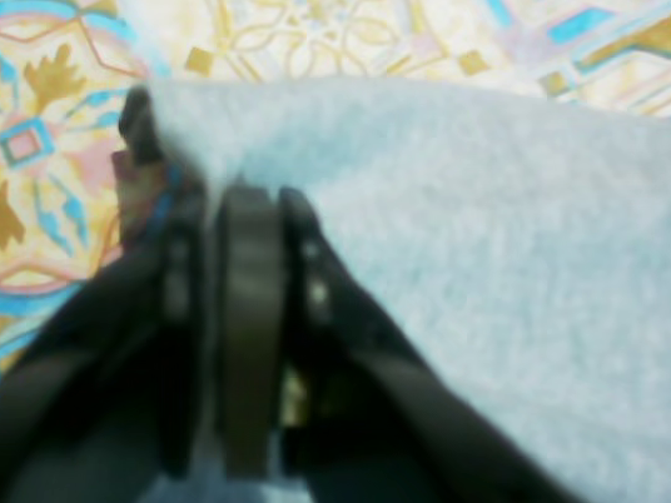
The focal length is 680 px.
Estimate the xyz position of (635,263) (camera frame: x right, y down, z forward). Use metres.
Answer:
(0.072, 0.003, 0.178)

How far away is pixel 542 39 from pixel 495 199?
65 mm

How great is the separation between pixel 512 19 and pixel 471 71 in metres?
0.022

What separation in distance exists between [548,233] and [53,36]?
0.460ft

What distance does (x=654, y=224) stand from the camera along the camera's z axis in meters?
0.179

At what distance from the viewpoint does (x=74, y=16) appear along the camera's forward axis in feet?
0.603

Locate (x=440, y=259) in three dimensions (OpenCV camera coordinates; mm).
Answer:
(24, 2, 165)

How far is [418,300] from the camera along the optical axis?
0.164 metres

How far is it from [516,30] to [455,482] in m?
0.171

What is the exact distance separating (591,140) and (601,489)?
0.278 feet

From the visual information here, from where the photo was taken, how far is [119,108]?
0.592ft

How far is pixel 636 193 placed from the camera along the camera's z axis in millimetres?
179

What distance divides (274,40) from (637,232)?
0.107 metres

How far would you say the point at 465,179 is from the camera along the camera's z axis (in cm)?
17.0

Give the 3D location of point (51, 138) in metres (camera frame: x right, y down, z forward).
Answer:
(-0.076, -0.031, 0.175)

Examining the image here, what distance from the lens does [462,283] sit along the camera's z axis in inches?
6.57

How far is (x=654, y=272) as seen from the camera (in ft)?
0.587

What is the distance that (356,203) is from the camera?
0.161m
